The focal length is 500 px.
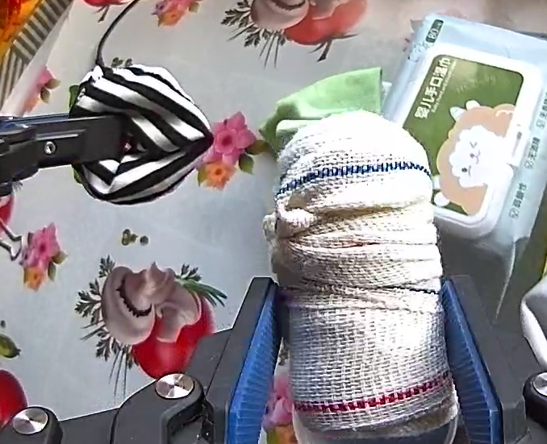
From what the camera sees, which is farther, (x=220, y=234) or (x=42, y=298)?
(x=42, y=298)

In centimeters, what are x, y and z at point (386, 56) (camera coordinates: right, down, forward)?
(7.5, -11.1, 31.5)

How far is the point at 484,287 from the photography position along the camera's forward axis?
20.2cm

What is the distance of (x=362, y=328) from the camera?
0.103 meters

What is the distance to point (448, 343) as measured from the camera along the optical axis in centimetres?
10.5

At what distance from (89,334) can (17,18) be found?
440 millimetres

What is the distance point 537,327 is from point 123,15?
436 mm

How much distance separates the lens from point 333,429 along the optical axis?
0.339 feet

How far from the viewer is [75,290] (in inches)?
13.95

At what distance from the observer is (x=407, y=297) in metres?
0.105

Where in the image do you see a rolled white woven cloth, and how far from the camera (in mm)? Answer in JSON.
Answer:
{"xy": [359, 244], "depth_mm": 105}

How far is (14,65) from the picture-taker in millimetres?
480

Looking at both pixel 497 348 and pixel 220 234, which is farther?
pixel 220 234

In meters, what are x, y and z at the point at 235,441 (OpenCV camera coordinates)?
(-0.007, 0.037, 0.078)

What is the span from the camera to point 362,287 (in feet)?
0.345

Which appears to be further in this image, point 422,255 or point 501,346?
point 422,255

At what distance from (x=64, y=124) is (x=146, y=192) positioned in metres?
0.045
